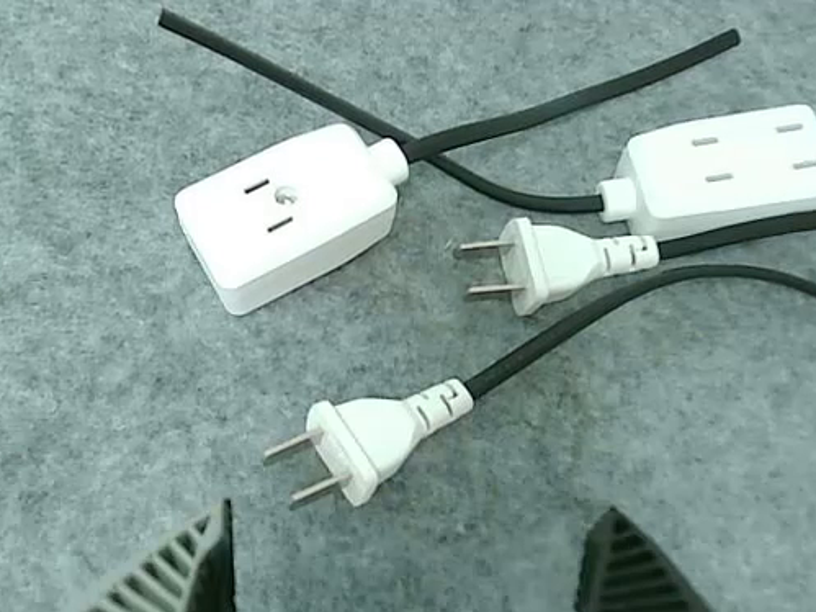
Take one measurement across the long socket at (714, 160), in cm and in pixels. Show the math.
Actual span ≈ 2.5 cm
Edge pixels: (706, 119), (727, 225)
Span in pixels = √((727 - 706)² + (225 - 119)²) = 108 px
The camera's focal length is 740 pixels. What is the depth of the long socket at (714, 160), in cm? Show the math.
Depth = focal length · actual span / span in pixels = 740 · 2.5 / 108 = 17.1 cm
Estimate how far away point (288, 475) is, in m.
0.156
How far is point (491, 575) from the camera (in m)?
0.155
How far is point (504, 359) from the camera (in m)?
0.165
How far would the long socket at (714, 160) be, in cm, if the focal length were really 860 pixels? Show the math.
Depth = focal length · actual span / span in pixels = 860 · 2.5 / 108 = 19.9 cm
